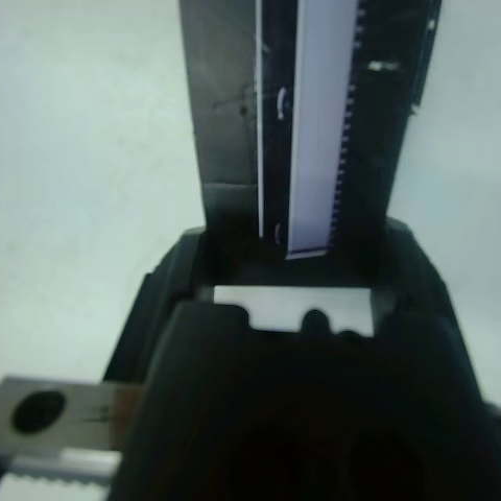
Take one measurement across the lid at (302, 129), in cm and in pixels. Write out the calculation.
Real span ≈ 5.5 cm
Endpoints: (194, 129), (404, 129)
Span in the image = 404 - 194 = 210 px
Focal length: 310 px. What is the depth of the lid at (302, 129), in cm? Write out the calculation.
Distance from the camera = focal length · real span / span in the image = 310 · 5.5 / 210 = 8.1 cm
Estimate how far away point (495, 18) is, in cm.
13.5
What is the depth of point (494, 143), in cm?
14.7
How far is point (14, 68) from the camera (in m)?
0.11
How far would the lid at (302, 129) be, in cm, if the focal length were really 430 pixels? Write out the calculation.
Distance from the camera = focal length · real span / span in the image = 430 · 5.5 / 210 = 11.3 cm
